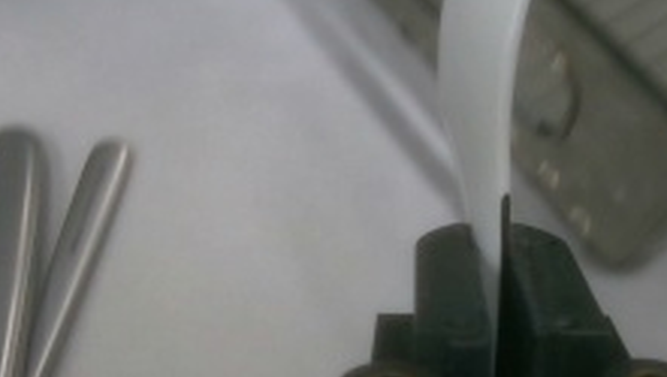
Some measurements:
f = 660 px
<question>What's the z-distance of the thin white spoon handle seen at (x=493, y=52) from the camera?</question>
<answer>4 inches</answer>
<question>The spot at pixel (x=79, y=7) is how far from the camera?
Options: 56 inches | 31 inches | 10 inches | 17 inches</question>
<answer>10 inches</answer>
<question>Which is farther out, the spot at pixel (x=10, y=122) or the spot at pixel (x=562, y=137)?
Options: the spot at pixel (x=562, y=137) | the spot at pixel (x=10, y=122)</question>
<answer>the spot at pixel (x=10, y=122)</answer>
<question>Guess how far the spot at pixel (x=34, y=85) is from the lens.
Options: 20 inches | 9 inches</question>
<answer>9 inches</answer>
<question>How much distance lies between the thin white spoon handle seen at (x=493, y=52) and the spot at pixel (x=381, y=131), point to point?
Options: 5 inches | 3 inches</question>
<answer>5 inches</answer>
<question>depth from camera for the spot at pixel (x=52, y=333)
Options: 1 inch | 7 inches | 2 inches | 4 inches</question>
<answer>7 inches</answer>
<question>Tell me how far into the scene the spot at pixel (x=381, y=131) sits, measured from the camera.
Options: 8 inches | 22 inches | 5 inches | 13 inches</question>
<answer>8 inches</answer>
